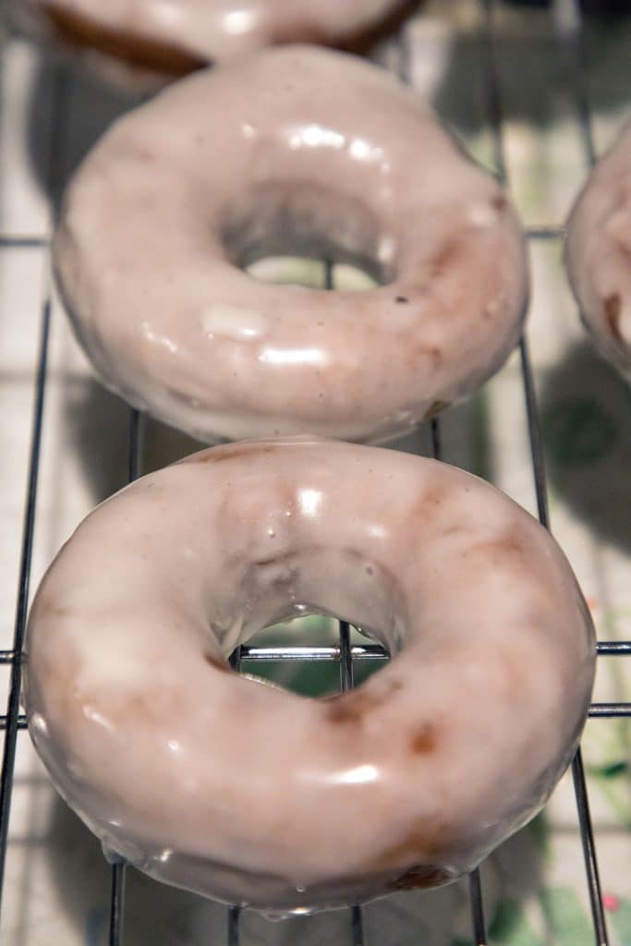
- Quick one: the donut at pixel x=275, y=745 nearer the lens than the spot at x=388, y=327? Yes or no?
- Yes.
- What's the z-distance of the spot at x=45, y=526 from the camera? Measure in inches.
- Depth: 16 in.
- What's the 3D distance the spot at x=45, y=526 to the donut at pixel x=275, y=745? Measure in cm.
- Estimated: 12 cm.
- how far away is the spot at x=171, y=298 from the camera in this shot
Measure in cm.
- 37 cm from the camera.
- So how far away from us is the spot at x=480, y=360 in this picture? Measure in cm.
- That's 38 cm.
